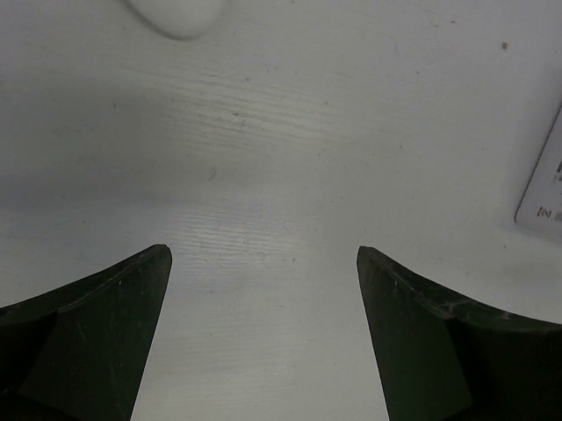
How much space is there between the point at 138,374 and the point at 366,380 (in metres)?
0.26

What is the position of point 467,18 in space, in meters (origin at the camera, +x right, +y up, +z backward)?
(0.144, 0.146, -0.255)

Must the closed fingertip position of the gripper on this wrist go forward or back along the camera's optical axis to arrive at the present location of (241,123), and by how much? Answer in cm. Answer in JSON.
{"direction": "forward", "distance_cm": 7.4}

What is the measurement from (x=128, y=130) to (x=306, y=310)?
0.605ft

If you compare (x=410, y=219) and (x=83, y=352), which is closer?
(x=83, y=352)

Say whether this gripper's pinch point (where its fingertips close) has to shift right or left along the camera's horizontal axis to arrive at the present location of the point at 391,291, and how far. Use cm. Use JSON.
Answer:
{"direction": "right", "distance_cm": 4.2}

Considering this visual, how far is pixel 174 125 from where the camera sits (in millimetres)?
211

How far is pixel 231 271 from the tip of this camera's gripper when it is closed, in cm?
10.4

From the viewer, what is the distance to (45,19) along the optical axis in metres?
0.18

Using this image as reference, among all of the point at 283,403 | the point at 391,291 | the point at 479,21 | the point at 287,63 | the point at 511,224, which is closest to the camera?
the point at 391,291

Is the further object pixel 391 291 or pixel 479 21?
pixel 479 21

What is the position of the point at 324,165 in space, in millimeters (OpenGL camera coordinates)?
(36, 35, -249)

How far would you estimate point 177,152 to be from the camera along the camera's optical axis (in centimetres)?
21.6

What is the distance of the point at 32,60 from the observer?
0.18 metres

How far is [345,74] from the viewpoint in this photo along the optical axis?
0.776 ft

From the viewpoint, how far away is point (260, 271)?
0.836 feet

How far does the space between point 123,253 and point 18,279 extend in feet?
0.20

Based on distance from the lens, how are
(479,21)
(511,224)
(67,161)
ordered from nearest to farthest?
(67,161)
(479,21)
(511,224)

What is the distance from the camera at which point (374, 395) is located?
0.33 m

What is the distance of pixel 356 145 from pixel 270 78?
0.260ft

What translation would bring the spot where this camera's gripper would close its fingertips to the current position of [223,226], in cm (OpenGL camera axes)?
(-3.0, 0.8, -8.8)

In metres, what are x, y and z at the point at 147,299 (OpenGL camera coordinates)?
(-0.046, -0.031, -0.125)

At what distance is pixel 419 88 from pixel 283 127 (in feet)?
0.37

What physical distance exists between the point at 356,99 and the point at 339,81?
19mm

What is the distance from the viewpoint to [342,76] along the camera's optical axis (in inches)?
9.31

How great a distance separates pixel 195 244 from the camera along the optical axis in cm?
23.4

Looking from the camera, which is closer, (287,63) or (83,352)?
(83,352)
